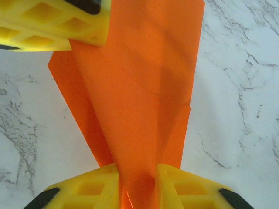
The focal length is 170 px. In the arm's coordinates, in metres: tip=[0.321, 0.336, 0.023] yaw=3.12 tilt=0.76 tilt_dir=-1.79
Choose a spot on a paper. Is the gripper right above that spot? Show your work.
Paper: at (139, 87)
Going straight down, the gripper lands at: (140, 172)
Offset right in the picture: about 0.000 m
Offset up in the picture: about 0.051 m
Picture right, in the arm's axes = (cos(yaw), sin(yaw)) = (cos(3.12), sin(3.12)) = (-1.000, 0.022)
Picture up, in the arm's axes = (-sin(yaw), cos(yaw)) = (-0.022, -1.000)
Move = offset right * picture right + offset up * picture up = 0.000 * (-1.000, 0.022) + 0.051 * (-0.022, -1.000) = (-0.001, -0.051) m
New position = tip + move = (0.321, 0.336) + (-0.001, -0.051) = (0.320, 0.285) m
Length of the move = sqrt((-0.001)^2 + (-0.051)^2) = 0.051 m
Lined up (within 0.02 m)? 0.051 >= 0.02, so no
